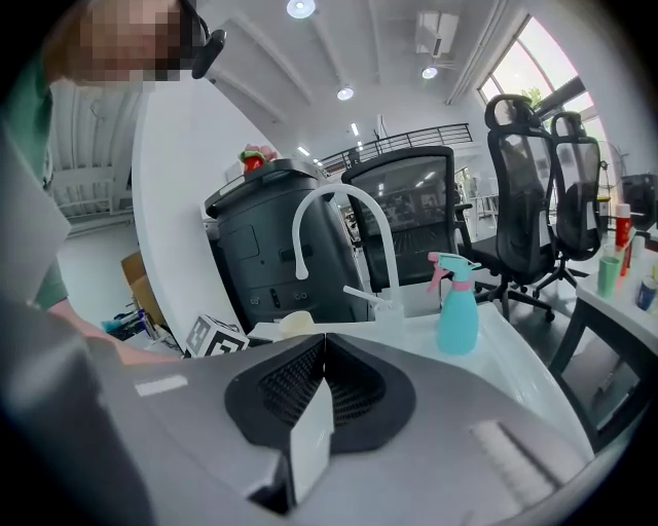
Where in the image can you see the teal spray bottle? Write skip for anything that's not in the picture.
(457, 308)
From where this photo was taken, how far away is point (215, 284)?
around 56.7 centimeters
